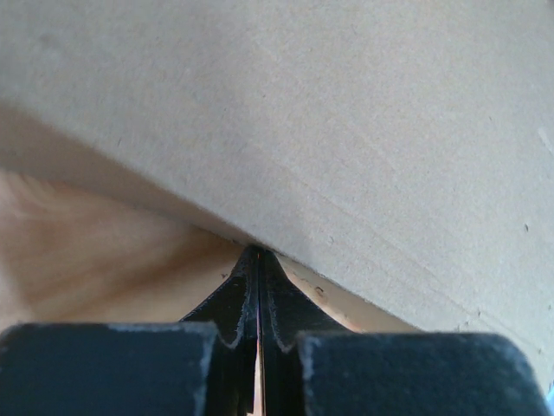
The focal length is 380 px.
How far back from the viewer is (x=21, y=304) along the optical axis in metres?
0.111

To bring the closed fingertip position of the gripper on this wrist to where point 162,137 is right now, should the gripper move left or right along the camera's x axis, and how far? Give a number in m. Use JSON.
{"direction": "left", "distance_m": 0.026}

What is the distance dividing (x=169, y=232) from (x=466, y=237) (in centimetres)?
11.1

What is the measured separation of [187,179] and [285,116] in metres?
0.036

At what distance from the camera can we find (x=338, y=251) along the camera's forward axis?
0.125 m

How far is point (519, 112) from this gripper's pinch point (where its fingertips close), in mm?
127

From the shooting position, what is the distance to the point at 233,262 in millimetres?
151

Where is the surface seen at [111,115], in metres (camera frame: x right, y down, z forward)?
(-0.047, -0.026, 0.103)

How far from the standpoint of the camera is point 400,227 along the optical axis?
13.2cm

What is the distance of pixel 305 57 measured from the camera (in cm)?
12.2

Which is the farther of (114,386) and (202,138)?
(202,138)

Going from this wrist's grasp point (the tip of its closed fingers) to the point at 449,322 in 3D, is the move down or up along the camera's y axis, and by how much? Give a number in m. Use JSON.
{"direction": "down", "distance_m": 0.025}

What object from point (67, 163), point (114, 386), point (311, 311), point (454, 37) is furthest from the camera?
point (454, 37)

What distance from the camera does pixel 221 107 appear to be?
112 mm

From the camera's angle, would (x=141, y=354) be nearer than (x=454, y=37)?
Yes

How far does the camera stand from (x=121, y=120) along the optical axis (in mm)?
104

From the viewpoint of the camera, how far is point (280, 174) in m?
0.117

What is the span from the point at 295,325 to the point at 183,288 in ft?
0.244

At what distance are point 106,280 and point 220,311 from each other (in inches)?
2.40

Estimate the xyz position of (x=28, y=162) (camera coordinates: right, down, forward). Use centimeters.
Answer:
(-7.4, -1.3, 10.7)

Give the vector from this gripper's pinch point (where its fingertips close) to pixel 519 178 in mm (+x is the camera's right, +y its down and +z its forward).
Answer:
(109, -31, 11)

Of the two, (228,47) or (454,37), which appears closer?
(228,47)

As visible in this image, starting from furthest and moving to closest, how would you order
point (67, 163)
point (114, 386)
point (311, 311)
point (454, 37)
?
point (454, 37) → point (67, 163) → point (311, 311) → point (114, 386)

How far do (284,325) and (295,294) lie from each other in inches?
0.80

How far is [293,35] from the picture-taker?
0.121m

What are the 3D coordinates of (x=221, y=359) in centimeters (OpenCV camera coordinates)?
(-0.6, 1.5, 3.7)

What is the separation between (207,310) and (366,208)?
2.65 inches
